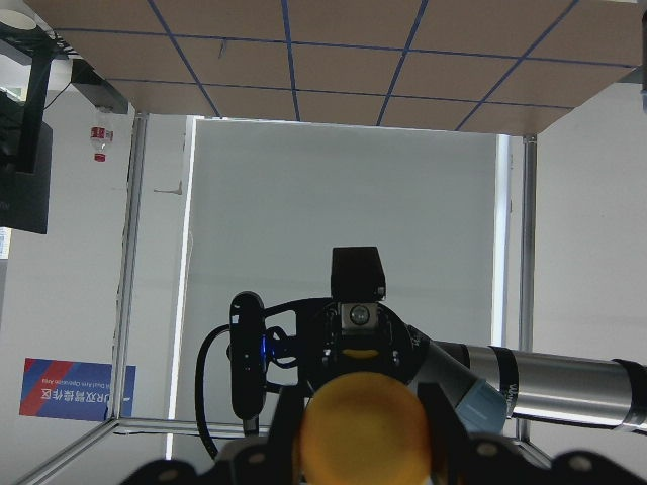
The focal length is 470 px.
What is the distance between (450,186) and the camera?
2489mm

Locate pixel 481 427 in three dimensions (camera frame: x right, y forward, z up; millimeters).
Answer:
(136, 410, -162)

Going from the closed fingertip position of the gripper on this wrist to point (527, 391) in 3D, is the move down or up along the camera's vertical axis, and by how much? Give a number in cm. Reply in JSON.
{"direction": "down", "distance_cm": 11.2}

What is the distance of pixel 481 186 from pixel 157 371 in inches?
77.58

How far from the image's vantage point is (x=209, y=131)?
8.263 ft

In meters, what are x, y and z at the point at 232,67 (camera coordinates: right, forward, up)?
(-0.216, 1.082, 0.404)

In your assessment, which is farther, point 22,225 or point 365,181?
point 365,181

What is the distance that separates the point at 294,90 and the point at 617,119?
2.086 metres

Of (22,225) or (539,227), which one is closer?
(22,225)

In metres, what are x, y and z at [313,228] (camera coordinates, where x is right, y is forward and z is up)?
(-0.062, 2.485, 0.073)

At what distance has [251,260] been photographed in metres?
2.483

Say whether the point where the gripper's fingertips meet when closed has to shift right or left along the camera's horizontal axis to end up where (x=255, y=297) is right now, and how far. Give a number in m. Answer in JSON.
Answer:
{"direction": "left", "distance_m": 0.064}

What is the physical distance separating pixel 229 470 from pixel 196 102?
132.6 cm

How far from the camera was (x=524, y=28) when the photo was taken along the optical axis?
2.801ft

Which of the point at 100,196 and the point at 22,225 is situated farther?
the point at 100,196

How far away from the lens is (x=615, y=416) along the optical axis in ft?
1.757

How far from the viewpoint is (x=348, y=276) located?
0.281 m

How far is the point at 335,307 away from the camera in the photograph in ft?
1.012

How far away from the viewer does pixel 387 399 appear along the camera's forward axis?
0.143 metres

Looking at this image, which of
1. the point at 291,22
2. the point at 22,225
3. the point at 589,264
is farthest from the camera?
the point at 589,264

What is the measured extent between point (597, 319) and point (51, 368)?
2875 millimetres

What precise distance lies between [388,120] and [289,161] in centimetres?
119.0

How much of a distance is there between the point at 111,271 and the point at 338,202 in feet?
4.120

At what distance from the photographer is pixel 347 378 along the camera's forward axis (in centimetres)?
15.3

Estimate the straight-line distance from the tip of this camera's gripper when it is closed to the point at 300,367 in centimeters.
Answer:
15.4

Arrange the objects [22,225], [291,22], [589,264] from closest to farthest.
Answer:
[291,22]
[22,225]
[589,264]

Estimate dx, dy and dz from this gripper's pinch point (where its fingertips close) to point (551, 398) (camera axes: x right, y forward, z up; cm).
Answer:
(24.6, 37.5, -12.0)
